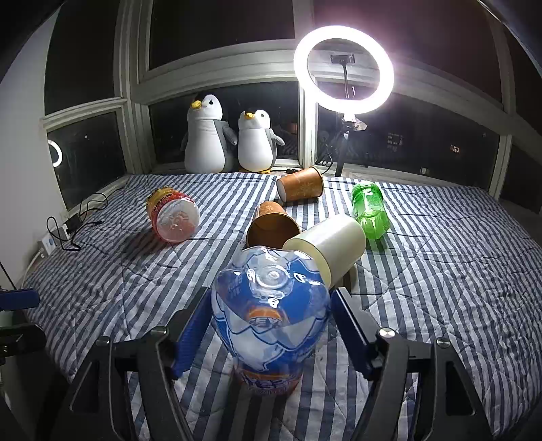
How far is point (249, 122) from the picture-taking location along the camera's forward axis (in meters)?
0.57

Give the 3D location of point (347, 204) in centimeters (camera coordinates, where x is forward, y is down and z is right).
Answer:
(44.8, -7.1, 17.1)

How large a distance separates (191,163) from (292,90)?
0.42m

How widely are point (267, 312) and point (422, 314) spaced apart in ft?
0.77

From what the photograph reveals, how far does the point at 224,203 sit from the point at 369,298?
1.195 ft

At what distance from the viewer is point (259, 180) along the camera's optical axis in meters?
0.57

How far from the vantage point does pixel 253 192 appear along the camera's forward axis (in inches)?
20.19

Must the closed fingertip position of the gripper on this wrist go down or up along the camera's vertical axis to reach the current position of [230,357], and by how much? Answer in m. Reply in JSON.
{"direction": "down", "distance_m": 0.086}

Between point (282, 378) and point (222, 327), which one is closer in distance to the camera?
point (222, 327)

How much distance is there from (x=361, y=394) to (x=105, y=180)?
102.7cm

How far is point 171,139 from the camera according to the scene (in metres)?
0.78

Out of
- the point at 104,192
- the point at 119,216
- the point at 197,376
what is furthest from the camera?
the point at 104,192

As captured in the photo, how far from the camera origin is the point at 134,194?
0.57m

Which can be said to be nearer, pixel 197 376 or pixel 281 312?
pixel 281 312

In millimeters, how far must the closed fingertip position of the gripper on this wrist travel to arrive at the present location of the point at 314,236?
114

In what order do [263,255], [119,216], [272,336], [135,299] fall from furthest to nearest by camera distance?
[119,216] > [135,299] > [263,255] > [272,336]

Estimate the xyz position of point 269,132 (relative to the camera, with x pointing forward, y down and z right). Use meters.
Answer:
(0.601, -0.324, -0.009)

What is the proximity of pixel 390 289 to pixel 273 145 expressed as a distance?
0.55 meters

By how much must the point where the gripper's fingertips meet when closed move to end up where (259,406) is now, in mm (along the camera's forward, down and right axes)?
(10, 116, -13)

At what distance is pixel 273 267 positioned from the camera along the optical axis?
0.11 metres

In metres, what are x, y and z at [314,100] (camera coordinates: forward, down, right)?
(0.503, -0.389, 0.123)

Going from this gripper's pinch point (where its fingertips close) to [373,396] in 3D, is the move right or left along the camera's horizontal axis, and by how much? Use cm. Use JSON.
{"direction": "right", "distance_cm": 3.0}

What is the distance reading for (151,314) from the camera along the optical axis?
219 mm

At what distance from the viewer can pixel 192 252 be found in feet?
1.06

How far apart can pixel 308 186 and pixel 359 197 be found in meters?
0.12

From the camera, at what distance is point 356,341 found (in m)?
0.07
